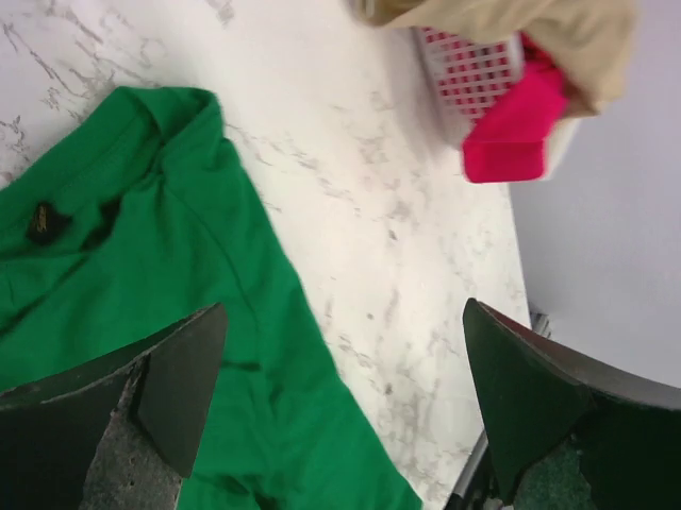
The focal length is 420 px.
**Question:** Say the depth of the collar at 213,244. I need it in centimetres.
**Answer:** 24.2

**Question:** Estimate the distance between the camera and the surface at 577,197. I need it in centimetres.
**Answer:** 61.9

**Question:** Give the depth of the surface at 100,37 relative to the camera. I need it in centimetres.
**Answer:** 20.3

**Question:** What depth would a depth sensor at the camera report for the surface at 614,448? I need it in centimetres.
**Answer:** 6.4

**Question:** I'm trying to tell which is farther from the camera, the surface at 223,428 or the surface at 588,336.
**Answer:** surface at 588,336

**Question:** In this photo, does the surface at 204,48 lie less than 60 cm from the point the shot was taken from?
**Answer:** yes

